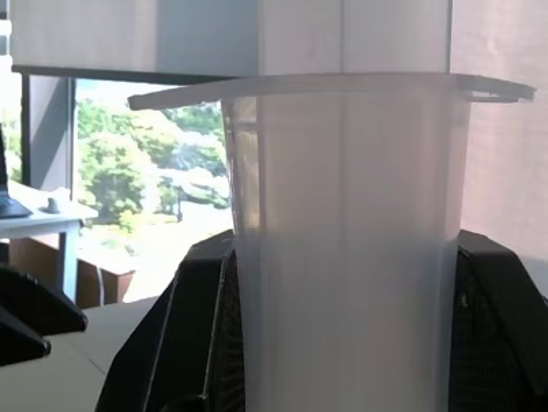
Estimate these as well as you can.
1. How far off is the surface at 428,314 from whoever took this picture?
0.079 m
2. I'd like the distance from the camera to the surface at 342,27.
0.077 m
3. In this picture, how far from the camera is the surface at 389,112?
0.071 m
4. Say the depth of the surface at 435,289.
0.078 m
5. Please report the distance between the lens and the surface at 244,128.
0.078 m
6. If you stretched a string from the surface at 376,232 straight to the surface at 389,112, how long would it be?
0.016 m
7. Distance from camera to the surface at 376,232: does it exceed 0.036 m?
yep
